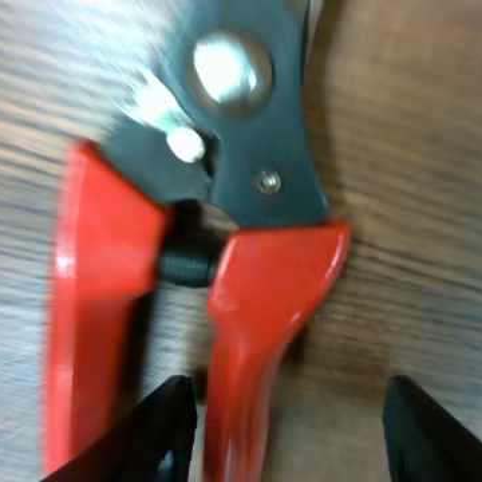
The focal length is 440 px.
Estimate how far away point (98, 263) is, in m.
0.078
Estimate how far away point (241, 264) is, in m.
0.078
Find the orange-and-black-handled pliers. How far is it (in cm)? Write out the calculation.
Position in the image: (205, 145)
Opposite edges: (58, 229), (347, 247)
Apparent span = √((347 − 58)² + (247 − 229)²) = 290 px
Physical span ≈ 5.1 cm
Depth = focal length × physical span / apparent span = 440 × 5.1 / 290 = 7.7 cm
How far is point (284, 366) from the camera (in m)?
0.099
